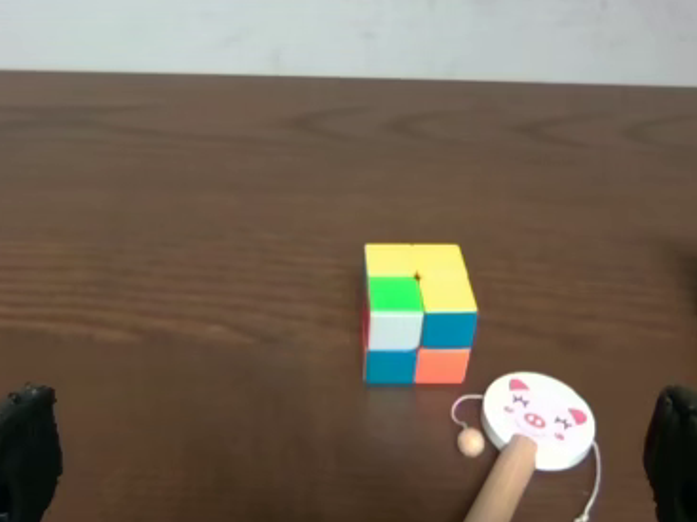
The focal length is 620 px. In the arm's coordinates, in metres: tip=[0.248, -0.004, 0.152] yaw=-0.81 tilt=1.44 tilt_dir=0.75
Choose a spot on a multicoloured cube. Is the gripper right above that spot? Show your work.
Multicoloured cube: pixel (422, 317)
Where the gripper would land: below the picture
Gap right in the picture ≈ 0.040 m
Gap up in the picture ≈ 0.145 m
Picture right, in the arm's axes = (cos(yaw), sin(yaw)) = (cos(-0.81), sin(-0.81)) = (0.689, -0.724)
Picture up, in the arm's axes = (-sin(yaw), cos(yaw)) = (0.724, 0.689)
Move = gap right × picture right + gap up × picture up = 0.040 × (0.689, -0.724) + 0.145 × (0.724, 0.689) = (0.133, 0.071) m
Target = tip + move = (0.248, -0.004) + (0.133, 0.071) = (0.381, 0.067) m
Distance to move = √(0.133² + 0.071²) = 0.151 m
Lined up (within 0.02 m)? 0.151 ≥ 0.02, so no
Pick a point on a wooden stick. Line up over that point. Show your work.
Wooden stick: pixel (498, 498)
Where the gripper would land: below the picture
Gap right in the picture ≈ 0.067 m
Gap up in the picture ≈ 0.078 m
Picture right, in the arm's axes = (cos(yaw), sin(yaw)) = (cos(-0.81), sin(-0.81)) = (0.689, -0.724)
Picture up, in the arm's axes = (-sin(yaw), cos(yaw)) = (0.724, 0.689)
Move = gap right × picture right + gap up × picture up = 0.067 × (0.689, -0.724) + 0.078 × (0.724, 0.689) = (0.103, 0.005) m
Target = tip + move = (0.248, -0.004) + (0.103, 0.005) = (0.351, 0.001) m
Distance to move = √(0.103² + 0.005²) = 0.103 m
Lined up already (within 0.02 m)? 0.103 ≥ 0.02, so no
